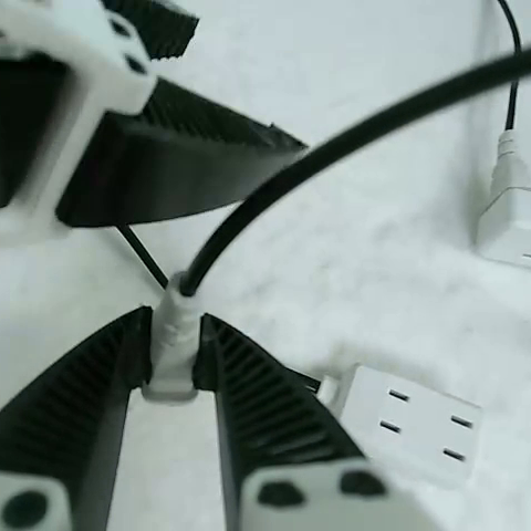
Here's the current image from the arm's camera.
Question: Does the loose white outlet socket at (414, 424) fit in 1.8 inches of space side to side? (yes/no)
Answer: Yes.

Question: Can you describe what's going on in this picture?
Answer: Black ribbed gripper fingers are holding a pale connector attached to a thick black cable. A white block with slots lies on a pale surface nearby, and another white piece with a black cord is at the right edge. Part of another gripper with dark ribbed fingers reaches in from the upper left.

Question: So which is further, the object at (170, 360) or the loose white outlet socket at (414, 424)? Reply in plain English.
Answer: Of the object at (170, 360) and the loose white outlet socket at (414, 424), the one sitting further away is the loose white outlet socket.

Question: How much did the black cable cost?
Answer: Can't tell from the photo.

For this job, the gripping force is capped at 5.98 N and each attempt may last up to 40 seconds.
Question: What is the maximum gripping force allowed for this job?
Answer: The gripping force is capped at 5.98 N.

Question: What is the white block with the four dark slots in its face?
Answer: It is an electrical outlet block.

